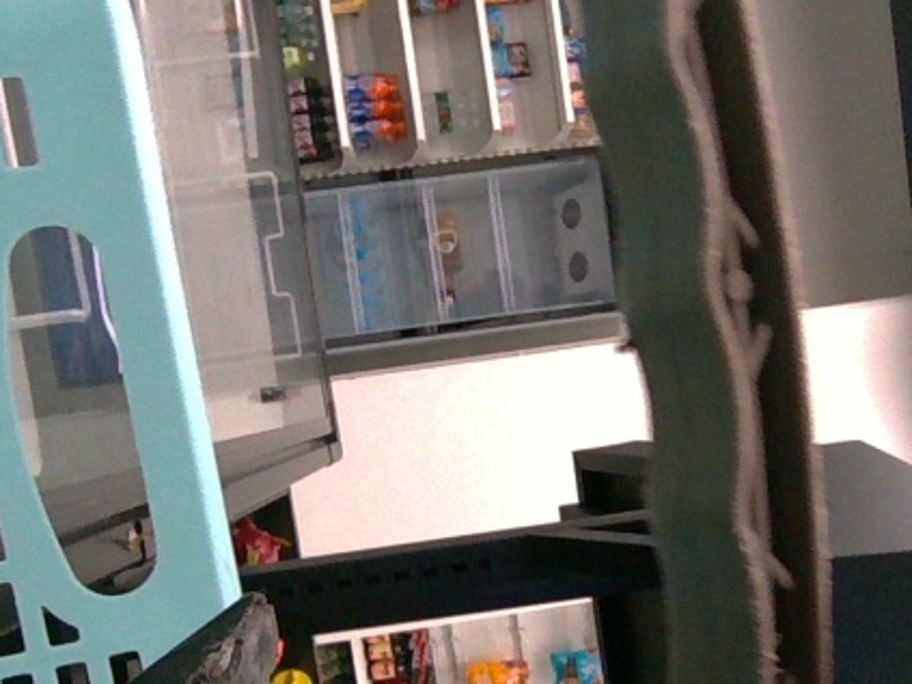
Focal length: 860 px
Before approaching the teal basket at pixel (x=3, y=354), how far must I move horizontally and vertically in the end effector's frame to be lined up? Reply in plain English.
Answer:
It's 16.1 centimeters left and 2.8 centimeters down in the gripper's frame.
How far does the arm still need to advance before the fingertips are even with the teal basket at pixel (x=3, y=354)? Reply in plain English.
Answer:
Still 14.6 centimeters.
